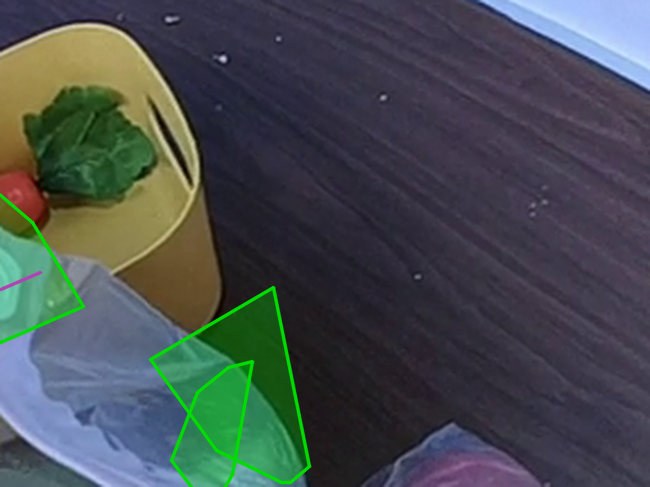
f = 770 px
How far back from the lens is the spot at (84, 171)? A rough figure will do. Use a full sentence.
The depth at the spot at (84, 171) is 511 millimeters.
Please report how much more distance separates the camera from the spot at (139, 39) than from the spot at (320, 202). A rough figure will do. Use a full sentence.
From the viewpoint, the spot at (139, 39) is farther than the spot at (320, 202) by approximately 122 millimeters.
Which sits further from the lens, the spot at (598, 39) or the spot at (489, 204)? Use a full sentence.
Comparing the spot at (489, 204) with the spot at (598, 39), the object at greater depth is the spot at (598, 39).
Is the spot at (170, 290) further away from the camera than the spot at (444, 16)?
no
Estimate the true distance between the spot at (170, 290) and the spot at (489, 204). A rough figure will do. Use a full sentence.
The straight-line distance between the spot at (170, 290) and the spot at (489, 204) is 218 millimeters.
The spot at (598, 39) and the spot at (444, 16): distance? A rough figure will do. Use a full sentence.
Between the spot at (598, 39) and the spot at (444, 16), the distance is 125 millimeters.
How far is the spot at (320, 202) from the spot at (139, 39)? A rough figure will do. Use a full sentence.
A straight line from the spot at (320, 202) to the spot at (139, 39) would be 246 millimeters long.
